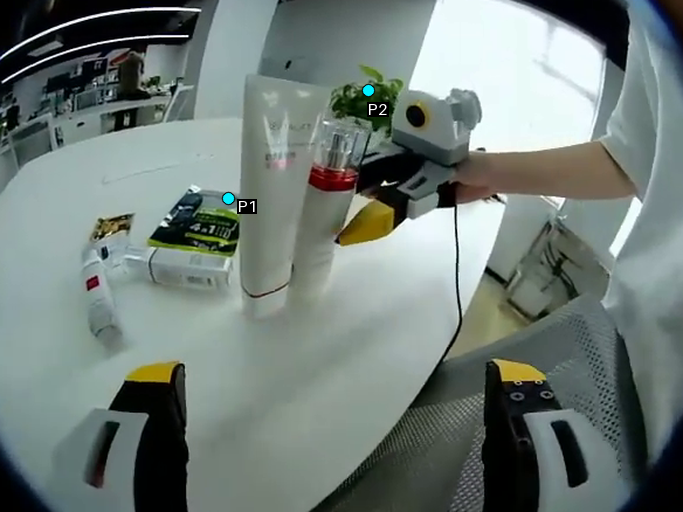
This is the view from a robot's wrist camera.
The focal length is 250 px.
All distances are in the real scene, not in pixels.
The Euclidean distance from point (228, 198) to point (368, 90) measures 727 millimeters.
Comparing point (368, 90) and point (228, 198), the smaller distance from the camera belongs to point (228, 198).
